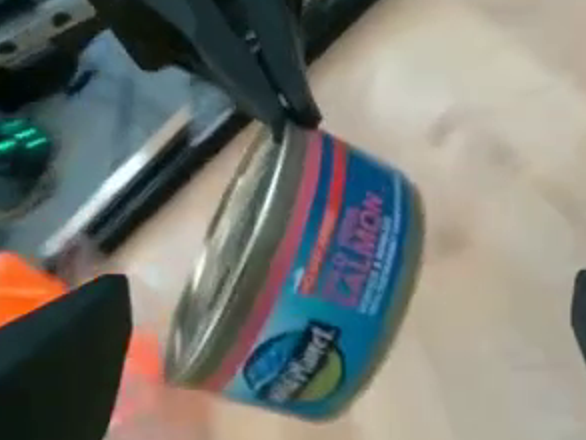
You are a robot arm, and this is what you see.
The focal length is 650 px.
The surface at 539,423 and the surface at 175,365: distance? 0.160 metres.
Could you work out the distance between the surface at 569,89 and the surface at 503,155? 0.050 metres.
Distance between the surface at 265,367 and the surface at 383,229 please 0.044 metres.
